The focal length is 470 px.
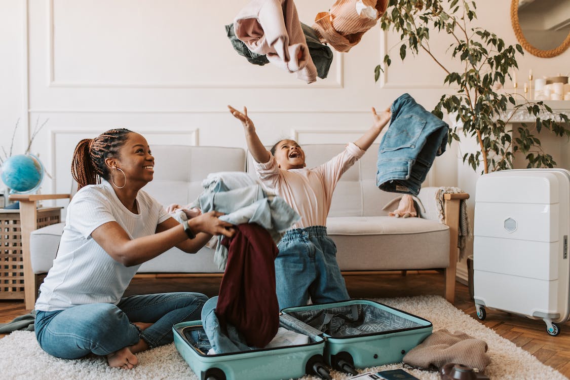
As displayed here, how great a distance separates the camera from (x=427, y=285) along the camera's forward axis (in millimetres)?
2904

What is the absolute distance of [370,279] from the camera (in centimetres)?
310

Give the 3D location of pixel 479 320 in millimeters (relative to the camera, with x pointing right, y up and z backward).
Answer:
(884, -595, -2131)

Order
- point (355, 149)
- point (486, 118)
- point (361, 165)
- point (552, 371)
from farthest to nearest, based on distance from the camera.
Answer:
point (361, 165), point (486, 118), point (355, 149), point (552, 371)

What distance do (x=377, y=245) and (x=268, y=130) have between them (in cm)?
133

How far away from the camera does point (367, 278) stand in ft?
10.4

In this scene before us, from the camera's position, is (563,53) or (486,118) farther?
(563,53)

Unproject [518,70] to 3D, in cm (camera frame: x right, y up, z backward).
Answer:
(166, 85, -334)

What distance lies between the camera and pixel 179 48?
3.26 metres

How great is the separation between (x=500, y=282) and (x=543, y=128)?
1665mm

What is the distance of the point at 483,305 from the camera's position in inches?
84.3

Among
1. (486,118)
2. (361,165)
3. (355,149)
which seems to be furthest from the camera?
(361,165)

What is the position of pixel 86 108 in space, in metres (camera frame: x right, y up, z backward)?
(-1.37, 0.56, -3.23)

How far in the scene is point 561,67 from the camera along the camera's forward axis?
3.47 metres

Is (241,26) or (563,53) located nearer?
(241,26)

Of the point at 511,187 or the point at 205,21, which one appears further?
the point at 205,21

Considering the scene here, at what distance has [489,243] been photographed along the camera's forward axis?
2.13 metres

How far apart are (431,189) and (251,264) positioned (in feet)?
5.04

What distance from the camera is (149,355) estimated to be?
1635 mm

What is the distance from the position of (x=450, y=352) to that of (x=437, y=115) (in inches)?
60.2

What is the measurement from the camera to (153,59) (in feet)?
10.7

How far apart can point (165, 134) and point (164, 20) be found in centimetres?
79

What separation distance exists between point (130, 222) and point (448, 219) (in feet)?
5.38
